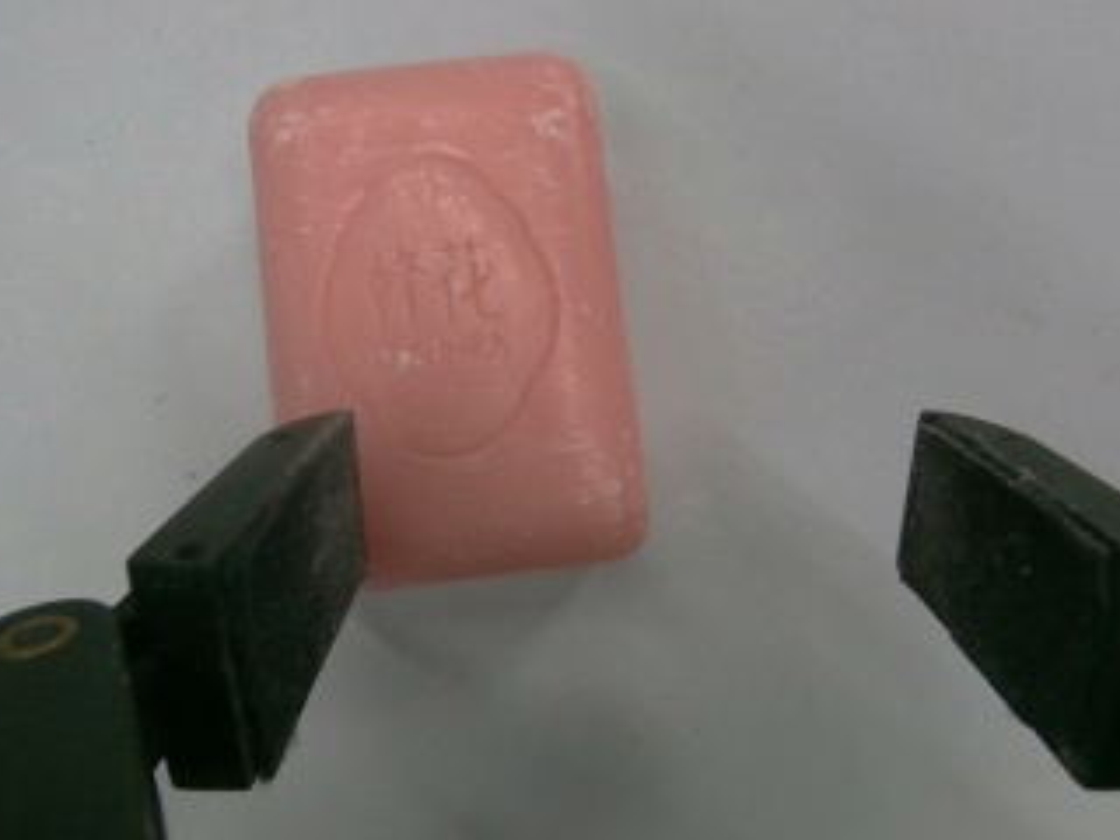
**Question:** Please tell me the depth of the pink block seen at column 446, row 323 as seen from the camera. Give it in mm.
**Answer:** about 102 millimeters

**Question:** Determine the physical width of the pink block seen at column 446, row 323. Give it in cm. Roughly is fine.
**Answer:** about 5 centimeters

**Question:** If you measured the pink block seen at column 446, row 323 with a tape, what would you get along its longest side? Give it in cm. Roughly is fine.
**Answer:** about 7 centimeters

